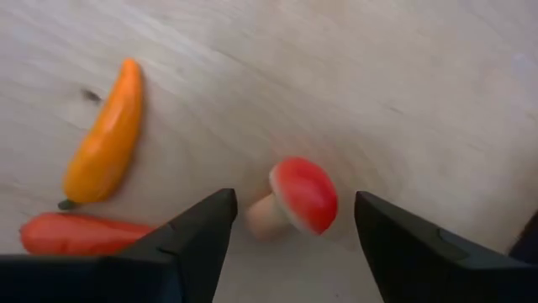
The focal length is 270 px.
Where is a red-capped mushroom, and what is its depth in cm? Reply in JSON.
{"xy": [301, 203], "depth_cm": 8.6}
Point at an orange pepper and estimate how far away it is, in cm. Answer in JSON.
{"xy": [99, 163], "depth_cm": 8.6}
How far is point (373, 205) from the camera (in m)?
0.090
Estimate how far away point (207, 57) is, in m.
0.091
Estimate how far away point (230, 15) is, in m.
0.089
